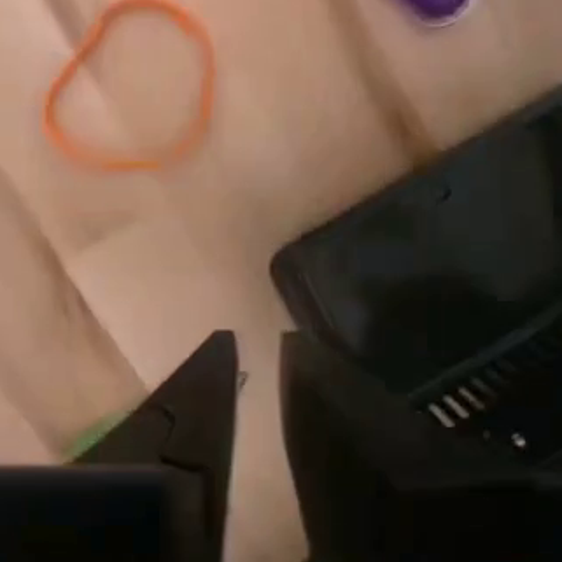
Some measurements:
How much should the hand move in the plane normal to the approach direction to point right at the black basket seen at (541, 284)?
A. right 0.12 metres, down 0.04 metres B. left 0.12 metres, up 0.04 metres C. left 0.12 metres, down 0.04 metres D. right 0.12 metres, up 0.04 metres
A. right 0.12 metres, down 0.04 metres
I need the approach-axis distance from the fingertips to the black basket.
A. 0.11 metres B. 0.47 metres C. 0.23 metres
A. 0.11 metres
